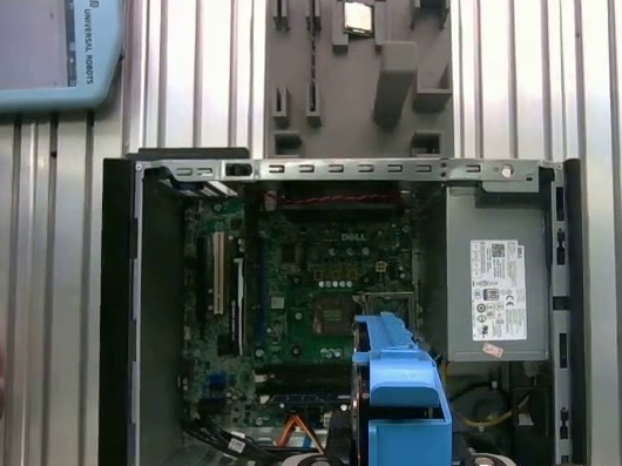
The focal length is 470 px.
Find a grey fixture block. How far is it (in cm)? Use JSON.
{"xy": [356, 73], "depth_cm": 52.1}
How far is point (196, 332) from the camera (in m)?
0.49
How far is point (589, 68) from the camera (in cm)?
54.0
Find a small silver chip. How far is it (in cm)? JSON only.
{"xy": [357, 17], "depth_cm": 51.5}
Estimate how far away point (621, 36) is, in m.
0.54
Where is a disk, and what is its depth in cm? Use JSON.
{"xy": [401, 426], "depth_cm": 12.0}
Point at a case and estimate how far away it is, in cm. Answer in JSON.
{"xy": [121, 321], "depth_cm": 33.9}
